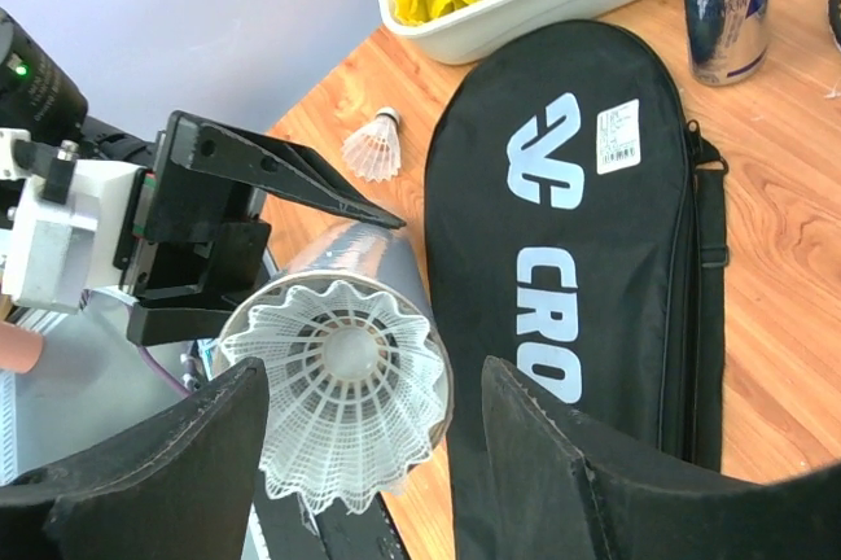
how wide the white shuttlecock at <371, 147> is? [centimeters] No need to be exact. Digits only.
6
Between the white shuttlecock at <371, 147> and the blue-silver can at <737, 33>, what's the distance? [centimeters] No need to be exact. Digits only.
33
